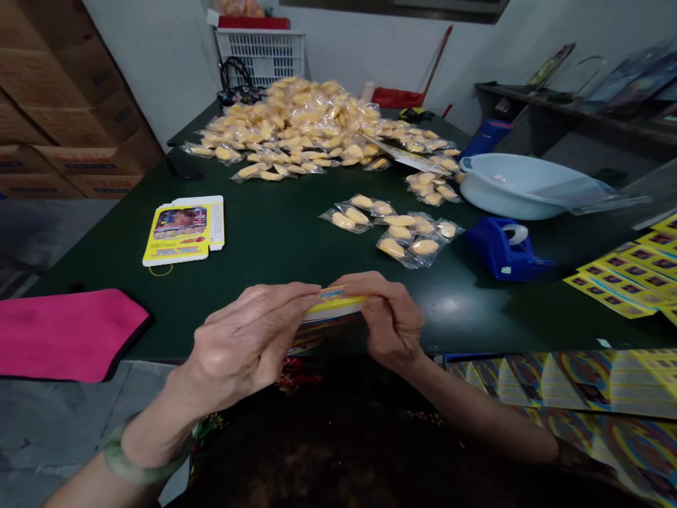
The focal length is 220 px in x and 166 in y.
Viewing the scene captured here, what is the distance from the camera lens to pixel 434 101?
76.52 inches

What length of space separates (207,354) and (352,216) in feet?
1.393

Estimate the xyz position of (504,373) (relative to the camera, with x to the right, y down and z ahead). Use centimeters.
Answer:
(51.6, 50.2, 80.1)

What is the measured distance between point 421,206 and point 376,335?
0.581 meters

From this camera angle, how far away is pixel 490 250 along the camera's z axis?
459 mm

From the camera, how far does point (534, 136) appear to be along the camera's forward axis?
178.0 centimetres

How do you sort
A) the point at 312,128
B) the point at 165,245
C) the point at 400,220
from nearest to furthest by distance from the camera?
the point at 165,245, the point at 400,220, the point at 312,128

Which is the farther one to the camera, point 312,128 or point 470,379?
point 470,379

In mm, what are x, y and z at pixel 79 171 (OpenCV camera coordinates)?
(-1612, -688, 1151)

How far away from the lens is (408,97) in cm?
158.3

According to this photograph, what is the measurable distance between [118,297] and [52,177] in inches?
77.23

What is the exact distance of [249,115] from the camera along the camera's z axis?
70.6 centimetres

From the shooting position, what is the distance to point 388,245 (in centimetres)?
43.7

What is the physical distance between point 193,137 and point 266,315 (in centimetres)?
91.4

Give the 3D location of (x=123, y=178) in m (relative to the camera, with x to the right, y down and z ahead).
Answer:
(-1.427, -0.672, 1.274)

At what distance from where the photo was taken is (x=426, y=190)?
61.9 centimetres

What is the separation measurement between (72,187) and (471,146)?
2350mm

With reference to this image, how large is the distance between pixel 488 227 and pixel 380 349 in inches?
16.53

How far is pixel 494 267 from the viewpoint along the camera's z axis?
44.6cm

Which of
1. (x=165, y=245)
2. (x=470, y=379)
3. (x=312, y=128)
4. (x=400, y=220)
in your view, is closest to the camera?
(x=165, y=245)

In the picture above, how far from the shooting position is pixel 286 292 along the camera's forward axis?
0.158 meters
